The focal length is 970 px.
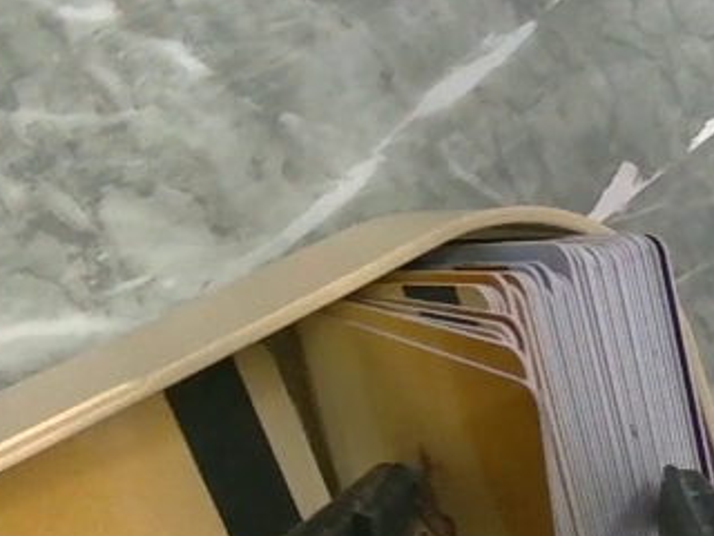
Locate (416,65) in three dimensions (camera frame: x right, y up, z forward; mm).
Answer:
(12, 38, 188)

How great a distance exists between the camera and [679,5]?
21.1 cm

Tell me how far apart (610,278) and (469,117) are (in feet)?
0.226

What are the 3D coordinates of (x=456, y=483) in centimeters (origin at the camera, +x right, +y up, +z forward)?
(1.5, -3.2, 14.4)

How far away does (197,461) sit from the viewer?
0.167m

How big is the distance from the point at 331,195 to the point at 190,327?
4.2 cm

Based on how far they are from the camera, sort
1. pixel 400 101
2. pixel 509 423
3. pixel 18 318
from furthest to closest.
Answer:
pixel 400 101 > pixel 18 318 > pixel 509 423

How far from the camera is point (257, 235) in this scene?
17.8cm

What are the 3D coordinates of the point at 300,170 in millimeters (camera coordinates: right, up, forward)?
(-9, 17, 180)

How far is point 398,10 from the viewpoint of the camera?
0.186m

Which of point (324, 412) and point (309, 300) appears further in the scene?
point (324, 412)

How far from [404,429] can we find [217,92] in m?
0.066

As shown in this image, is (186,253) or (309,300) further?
(186,253)

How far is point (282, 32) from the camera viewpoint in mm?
178

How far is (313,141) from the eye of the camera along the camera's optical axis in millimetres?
181

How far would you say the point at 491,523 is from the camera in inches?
5.50

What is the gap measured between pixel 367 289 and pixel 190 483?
0.155 feet

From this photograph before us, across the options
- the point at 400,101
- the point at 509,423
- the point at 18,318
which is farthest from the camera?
the point at 400,101

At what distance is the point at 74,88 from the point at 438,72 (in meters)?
0.064

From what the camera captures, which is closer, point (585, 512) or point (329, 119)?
point (585, 512)

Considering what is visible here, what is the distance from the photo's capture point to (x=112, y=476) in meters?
0.164

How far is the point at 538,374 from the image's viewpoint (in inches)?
4.97

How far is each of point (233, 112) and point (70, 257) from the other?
0.117 ft
